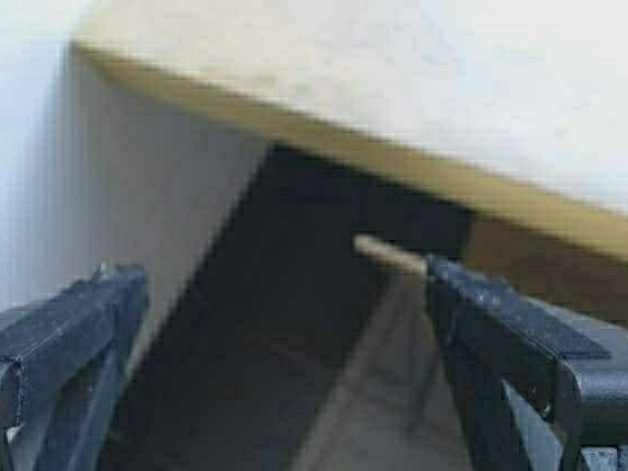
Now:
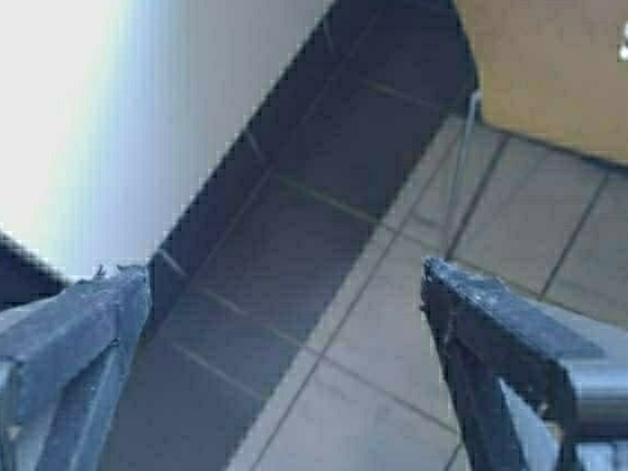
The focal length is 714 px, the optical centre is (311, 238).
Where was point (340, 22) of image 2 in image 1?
out of view
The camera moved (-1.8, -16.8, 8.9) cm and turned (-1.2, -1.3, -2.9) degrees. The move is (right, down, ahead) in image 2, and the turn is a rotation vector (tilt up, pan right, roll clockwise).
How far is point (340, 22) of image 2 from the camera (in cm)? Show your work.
Same point in image 1: out of view, so can't triangulate
Depth by eye ≈ 146.0 cm
